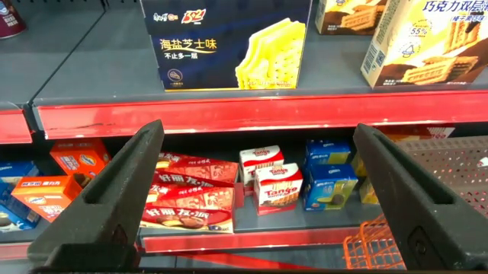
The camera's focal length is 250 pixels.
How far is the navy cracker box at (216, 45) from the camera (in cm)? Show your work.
Actual size ≈ 16.5 cm
Edges: (153, 45), (303, 45)
Size in pixels = 303 - 153 = 150 px
Depth = focal length * actual size / size in pixels = 250 * 16.5 / 150 = 27.5 cm
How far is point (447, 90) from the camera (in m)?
0.324
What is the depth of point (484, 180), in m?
0.413
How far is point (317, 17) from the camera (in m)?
0.439
